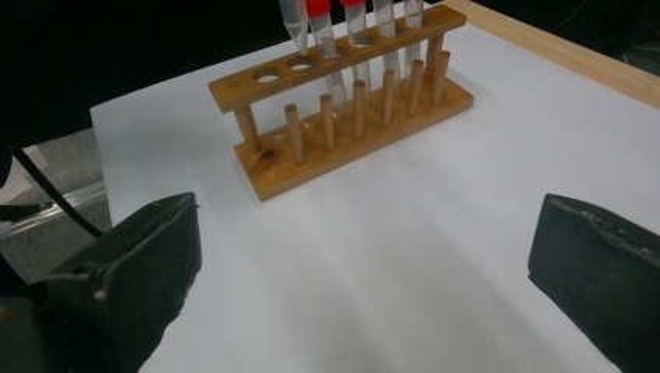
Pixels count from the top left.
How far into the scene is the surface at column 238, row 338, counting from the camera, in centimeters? 21.9 cm.
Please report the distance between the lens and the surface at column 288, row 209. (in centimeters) 28.7 cm.
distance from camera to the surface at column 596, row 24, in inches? 49.9 in.
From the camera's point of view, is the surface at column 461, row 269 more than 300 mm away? No.
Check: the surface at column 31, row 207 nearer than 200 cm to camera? Yes.
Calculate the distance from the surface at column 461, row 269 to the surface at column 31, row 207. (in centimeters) 146.2 cm.
